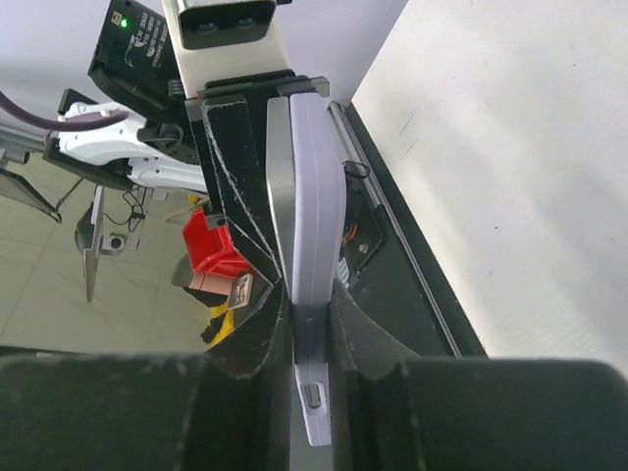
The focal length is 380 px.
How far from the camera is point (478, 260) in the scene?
367 mm

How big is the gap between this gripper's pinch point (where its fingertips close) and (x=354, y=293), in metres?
0.39

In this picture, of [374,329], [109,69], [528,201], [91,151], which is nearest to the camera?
[374,329]

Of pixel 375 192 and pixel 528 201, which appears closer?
pixel 528 201

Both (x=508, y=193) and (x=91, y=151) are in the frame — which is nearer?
(x=508, y=193)

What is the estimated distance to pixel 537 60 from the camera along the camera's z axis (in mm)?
363

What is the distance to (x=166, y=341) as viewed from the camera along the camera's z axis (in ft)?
8.82

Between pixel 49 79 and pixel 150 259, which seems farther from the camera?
pixel 150 259

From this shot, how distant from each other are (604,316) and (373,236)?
0.961ft

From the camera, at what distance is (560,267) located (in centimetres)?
29.5

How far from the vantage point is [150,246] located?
3.10 meters

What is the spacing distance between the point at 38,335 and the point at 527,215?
111.20 inches

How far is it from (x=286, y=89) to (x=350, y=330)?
13.8cm

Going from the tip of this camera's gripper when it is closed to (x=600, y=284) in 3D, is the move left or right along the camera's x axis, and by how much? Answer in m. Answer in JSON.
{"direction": "right", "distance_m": 0.203}

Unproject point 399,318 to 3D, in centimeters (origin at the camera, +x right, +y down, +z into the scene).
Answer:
(9.8, 9.0, 44.1)

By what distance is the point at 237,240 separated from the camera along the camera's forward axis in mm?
242

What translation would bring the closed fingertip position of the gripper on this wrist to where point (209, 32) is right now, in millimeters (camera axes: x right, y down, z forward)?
(-49, -116, 31)

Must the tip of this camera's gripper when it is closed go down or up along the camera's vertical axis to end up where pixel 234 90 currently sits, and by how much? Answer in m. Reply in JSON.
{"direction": "up", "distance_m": 0.092}

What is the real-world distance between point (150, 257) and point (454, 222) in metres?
3.02

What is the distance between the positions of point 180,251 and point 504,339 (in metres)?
3.16

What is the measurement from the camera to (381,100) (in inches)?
24.19

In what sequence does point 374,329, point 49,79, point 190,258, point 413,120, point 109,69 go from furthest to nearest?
point 190,258, point 49,79, point 413,120, point 109,69, point 374,329

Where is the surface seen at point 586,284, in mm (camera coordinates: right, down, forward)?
(198, 32, 276)

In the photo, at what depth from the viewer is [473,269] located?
0.37 meters

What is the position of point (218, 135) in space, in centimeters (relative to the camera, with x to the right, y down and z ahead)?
(-4.8, -5.2, 19.1)

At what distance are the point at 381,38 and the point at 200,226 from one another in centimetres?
57.8

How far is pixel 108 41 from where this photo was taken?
0.23 m
